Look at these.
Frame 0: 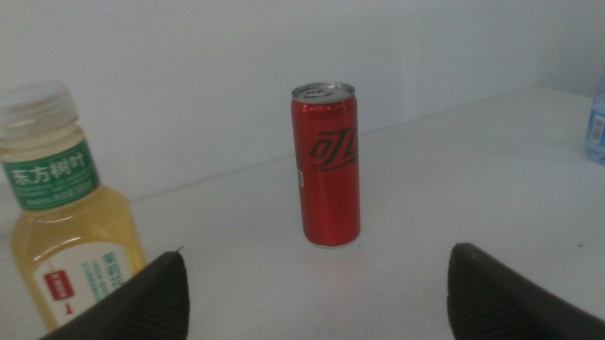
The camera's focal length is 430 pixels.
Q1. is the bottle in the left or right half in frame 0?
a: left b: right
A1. a

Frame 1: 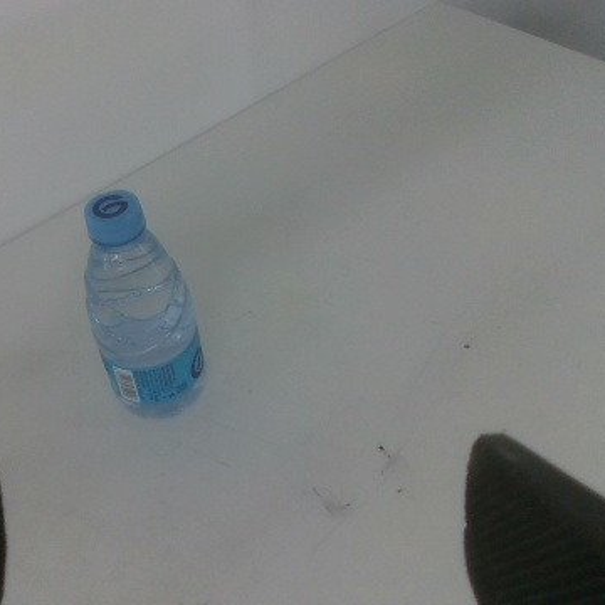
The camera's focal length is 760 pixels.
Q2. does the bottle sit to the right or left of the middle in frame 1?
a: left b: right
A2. a

